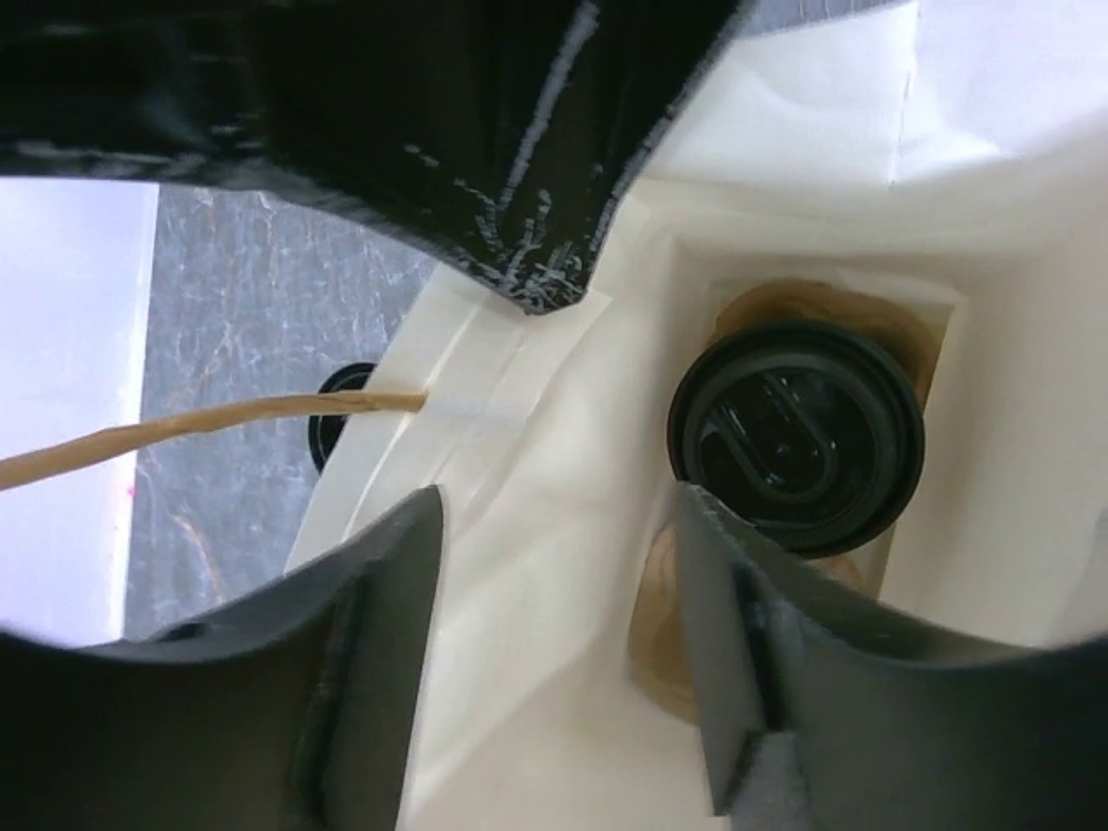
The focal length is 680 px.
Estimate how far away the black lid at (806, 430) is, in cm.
22.8
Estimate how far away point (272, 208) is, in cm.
50.4
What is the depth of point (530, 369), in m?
0.163
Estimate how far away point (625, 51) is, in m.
0.095
